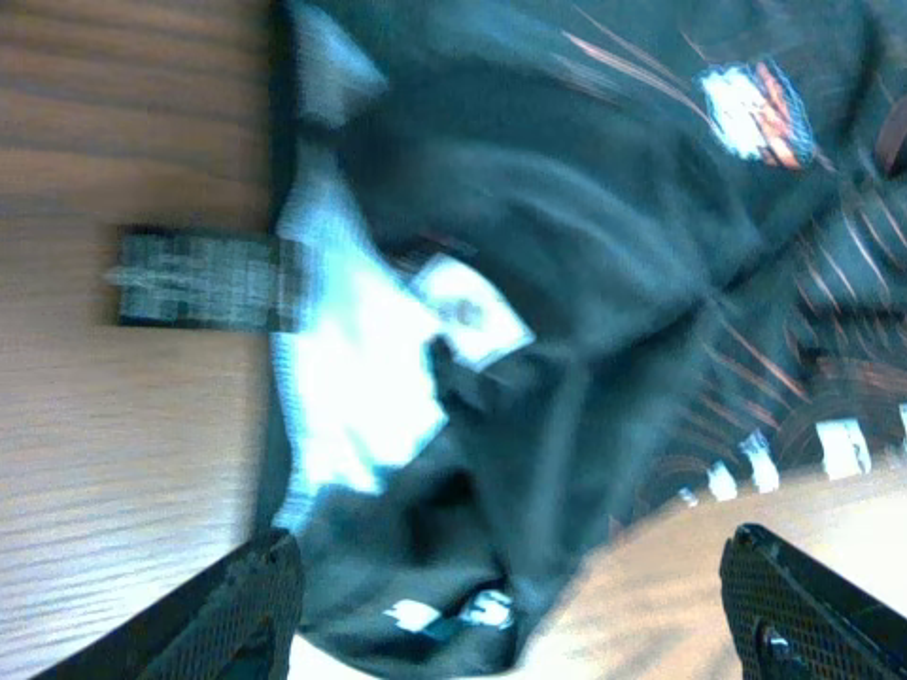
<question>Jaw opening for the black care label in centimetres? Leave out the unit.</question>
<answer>2.9</answer>
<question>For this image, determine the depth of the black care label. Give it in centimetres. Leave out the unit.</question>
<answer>18.3</answer>
